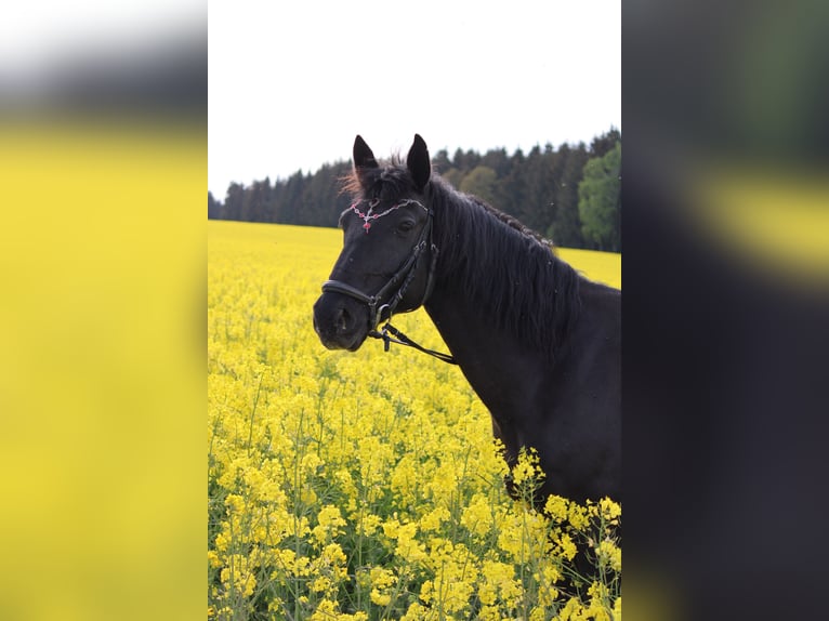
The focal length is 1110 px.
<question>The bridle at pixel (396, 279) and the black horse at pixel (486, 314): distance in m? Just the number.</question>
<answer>0.32</answer>
